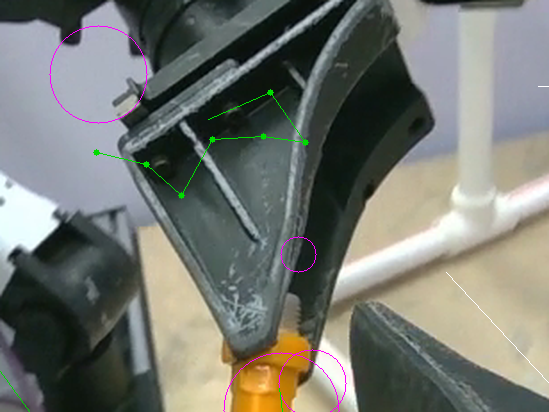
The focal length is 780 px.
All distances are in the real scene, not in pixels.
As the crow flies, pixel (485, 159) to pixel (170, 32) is 397 millimetres.
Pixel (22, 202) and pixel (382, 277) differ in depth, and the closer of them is pixel (22, 202).
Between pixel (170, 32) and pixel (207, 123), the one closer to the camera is pixel (207, 123).
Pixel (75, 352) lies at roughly 471 millimetres from the camera.
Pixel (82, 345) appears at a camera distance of 467 millimetres.
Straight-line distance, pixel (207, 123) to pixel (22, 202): 267 millimetres.
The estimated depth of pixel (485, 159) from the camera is 638 millimetres.
